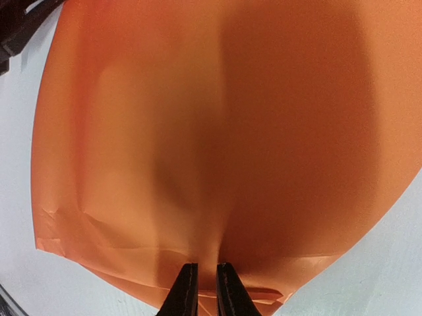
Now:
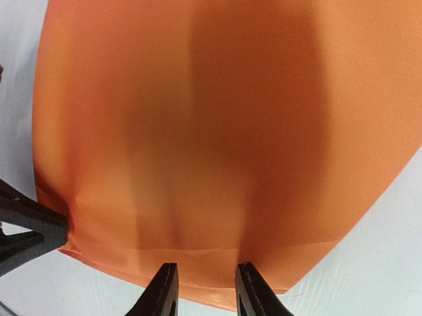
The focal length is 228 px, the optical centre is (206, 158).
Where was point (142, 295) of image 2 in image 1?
on the gripper
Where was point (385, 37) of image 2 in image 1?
out of view
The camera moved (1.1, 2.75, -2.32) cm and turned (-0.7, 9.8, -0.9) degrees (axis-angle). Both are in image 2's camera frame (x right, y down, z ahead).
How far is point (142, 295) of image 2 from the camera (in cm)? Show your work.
Match in image 1: it moves with the camera, so can't triangulate
Depth by eye ≈ 6.6 cm
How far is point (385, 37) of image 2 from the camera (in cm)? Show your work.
Match in image 1: out of view, so can't triangulate
Depth by eye ≈ 8.8 cm
